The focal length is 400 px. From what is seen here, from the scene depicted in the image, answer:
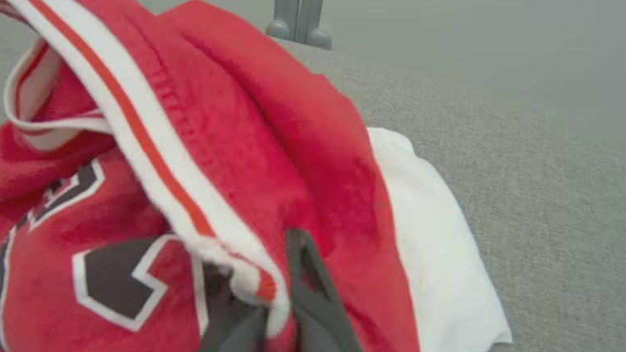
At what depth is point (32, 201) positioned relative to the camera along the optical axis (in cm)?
13.2

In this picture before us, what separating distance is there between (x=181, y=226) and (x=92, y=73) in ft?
0.17

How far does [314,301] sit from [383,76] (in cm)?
27.4

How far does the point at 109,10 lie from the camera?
11.5cm

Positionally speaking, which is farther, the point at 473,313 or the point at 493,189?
the point at 493,189

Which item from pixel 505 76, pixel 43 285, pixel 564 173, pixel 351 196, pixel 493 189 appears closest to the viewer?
pixel 43 285

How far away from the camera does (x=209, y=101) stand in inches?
4.24

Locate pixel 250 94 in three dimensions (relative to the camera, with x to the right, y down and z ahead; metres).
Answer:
(-0.019, -0.024, 0.121)

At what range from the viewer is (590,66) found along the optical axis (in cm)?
60.6

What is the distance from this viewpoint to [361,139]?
4.78 inches

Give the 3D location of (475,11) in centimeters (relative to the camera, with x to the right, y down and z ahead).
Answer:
(21.8, -22.2, 59.0)

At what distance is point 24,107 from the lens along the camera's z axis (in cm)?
11.9

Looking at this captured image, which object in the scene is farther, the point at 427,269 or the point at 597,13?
the point at 597,13

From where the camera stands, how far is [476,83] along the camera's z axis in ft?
2.15

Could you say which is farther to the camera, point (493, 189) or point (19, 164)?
point (493, 189)

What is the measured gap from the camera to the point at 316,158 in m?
0.12

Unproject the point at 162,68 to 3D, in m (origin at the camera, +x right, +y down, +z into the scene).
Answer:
(-0.041, -0.029, 0.106)

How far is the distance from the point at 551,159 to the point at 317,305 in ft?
0.81

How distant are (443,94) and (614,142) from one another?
12.0 centimetres

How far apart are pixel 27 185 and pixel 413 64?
0.61m

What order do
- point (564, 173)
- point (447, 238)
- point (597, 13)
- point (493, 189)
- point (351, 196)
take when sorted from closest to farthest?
point (351, 196)
point (447, 238)
point (493, 189)
point (564, 173)
point (597, 13)

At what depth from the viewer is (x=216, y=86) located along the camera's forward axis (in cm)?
11.2

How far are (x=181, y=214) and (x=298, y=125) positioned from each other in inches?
1.91
